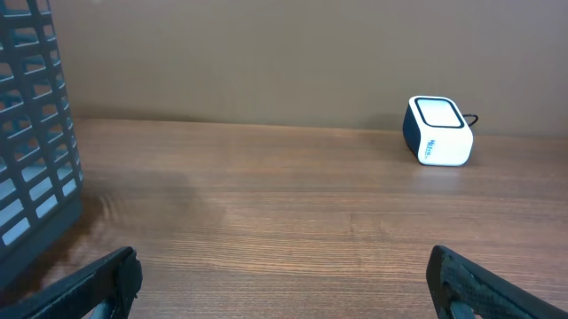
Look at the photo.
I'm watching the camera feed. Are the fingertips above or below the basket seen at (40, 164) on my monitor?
below
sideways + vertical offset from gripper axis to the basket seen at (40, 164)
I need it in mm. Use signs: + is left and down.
241, 55
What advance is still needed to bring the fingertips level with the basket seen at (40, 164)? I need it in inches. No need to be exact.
7
